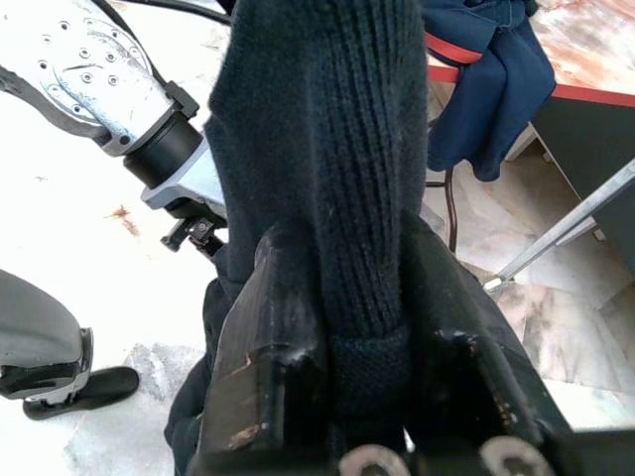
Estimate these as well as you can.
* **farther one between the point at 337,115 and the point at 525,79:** point at 525,79
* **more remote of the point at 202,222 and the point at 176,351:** point at 176,351
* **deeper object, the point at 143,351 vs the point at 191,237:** point at 143,351
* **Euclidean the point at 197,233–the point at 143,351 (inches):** 28.1
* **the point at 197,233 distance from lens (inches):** 10.9
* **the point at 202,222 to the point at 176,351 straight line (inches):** 28.0
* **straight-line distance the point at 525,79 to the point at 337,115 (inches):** 21.3
